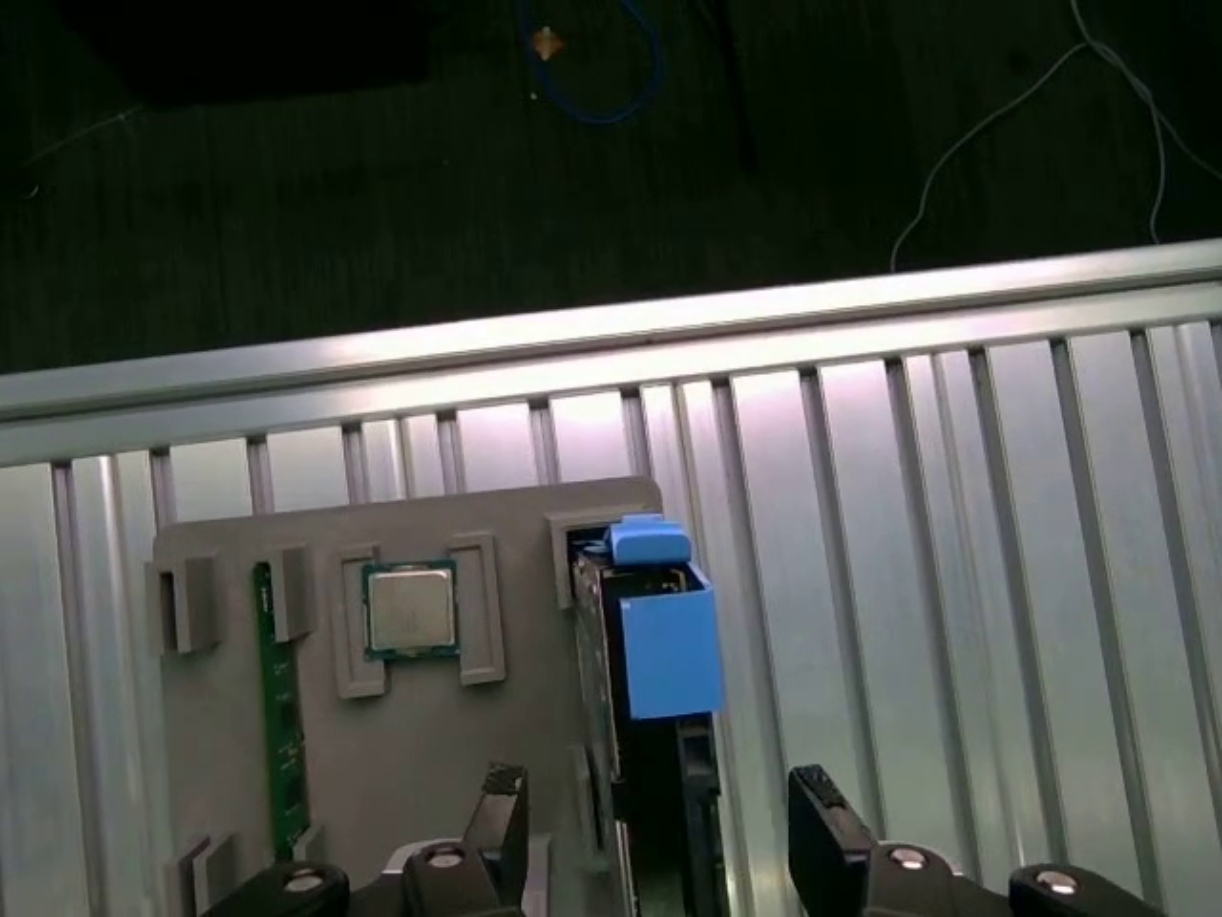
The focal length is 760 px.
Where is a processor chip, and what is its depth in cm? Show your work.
Pixel: (409, 597)
Endpoints: (407, 564), (412, 656)
Size in the image = sqrt((412 - 407)**2 + (656 - 564)**2) = 92 px
Actual size ~ 3.5 cm
Depth = focal length * actual size / size in the image = 760 * 3.5 / 92 = 28.9 cm
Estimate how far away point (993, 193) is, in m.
1.229
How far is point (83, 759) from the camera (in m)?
0.295
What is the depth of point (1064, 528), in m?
0.334
